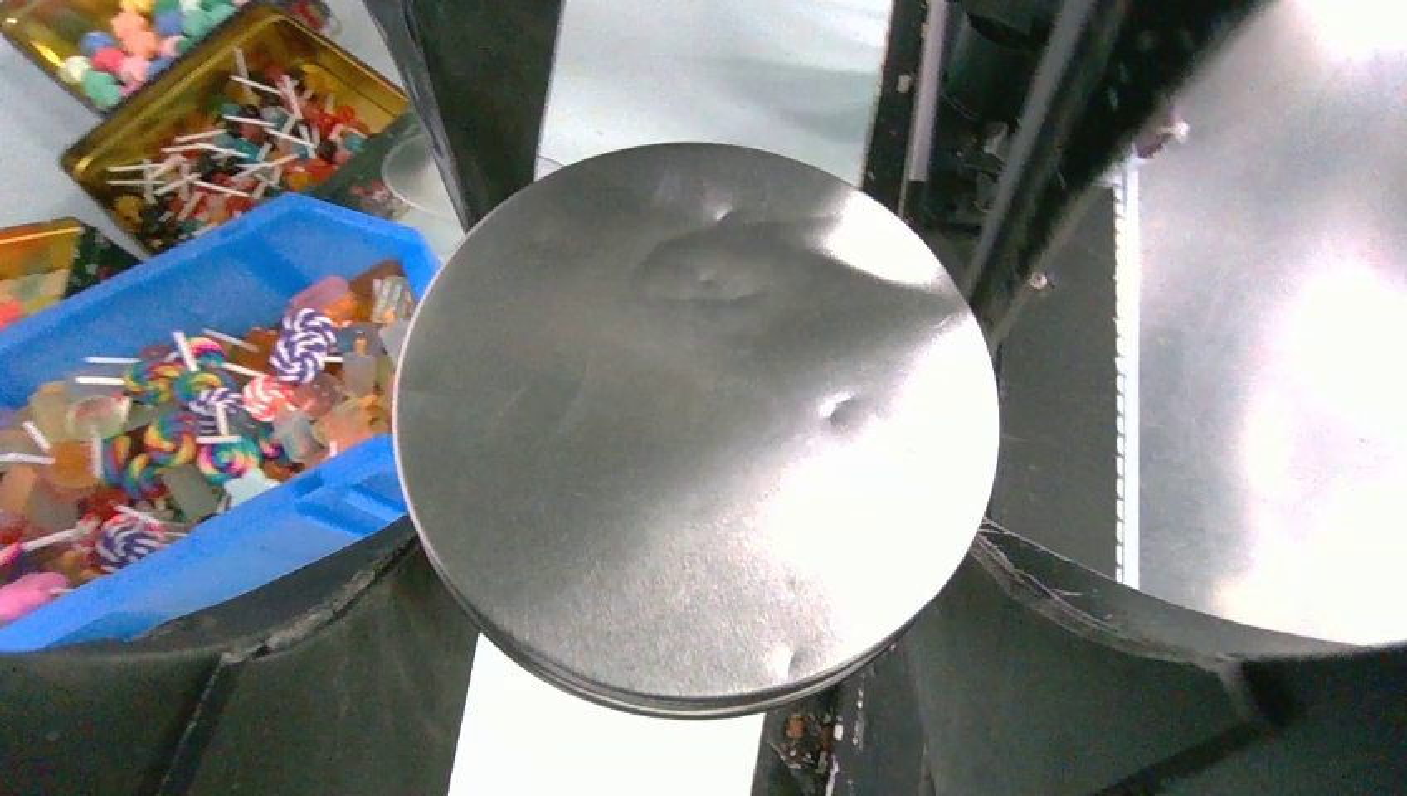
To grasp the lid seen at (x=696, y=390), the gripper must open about 8.0 centimetres.
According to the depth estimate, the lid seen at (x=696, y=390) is 9.6 centimetres from the camera.
